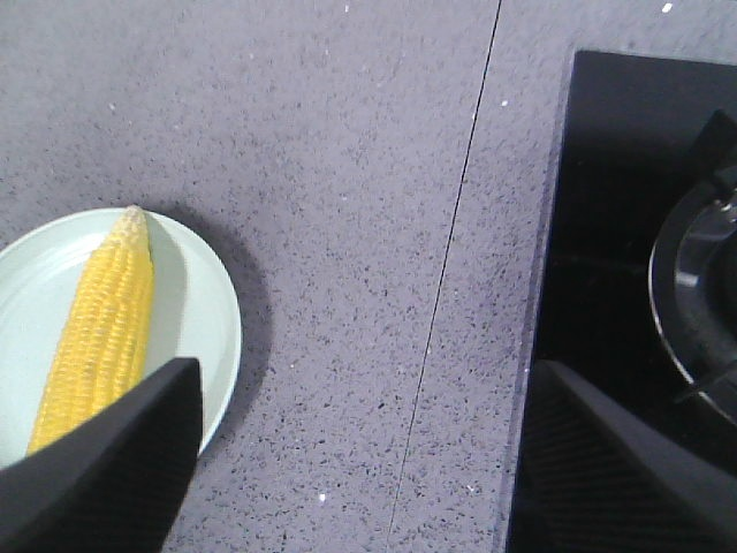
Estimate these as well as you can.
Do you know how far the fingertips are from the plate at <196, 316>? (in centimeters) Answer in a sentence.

Distance from the claw tips to the plate at <196, 316> is estimated at 26.5 cm.

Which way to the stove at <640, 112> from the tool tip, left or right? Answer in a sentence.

For alignment with the stove at <640, 112>, the direction of travel is right.

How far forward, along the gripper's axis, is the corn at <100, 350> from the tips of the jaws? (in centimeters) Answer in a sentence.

The corn at <100, 350> lies ahead of the gripper tips, along the gripper axis, by 17.8 cm.

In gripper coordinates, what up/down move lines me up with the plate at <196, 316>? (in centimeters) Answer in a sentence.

The TCP, moving up or down in gripper coordinates to center on the plate at <196, 316>, needs to go 9.4 cm down.

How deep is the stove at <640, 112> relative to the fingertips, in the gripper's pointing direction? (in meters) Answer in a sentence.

The forward distance from the fingertips along the gripper's axis to the stove at <640, 112> is 0.299 m.

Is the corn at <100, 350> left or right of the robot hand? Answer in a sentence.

Aligning the TCP with the corn at <100, 350> requires a shift to the left.

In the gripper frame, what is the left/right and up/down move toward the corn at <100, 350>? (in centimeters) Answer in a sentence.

To center the corn at <100, 350> on the tool axis, the gripper moves 14.7 cm left and 9.2 cm down.

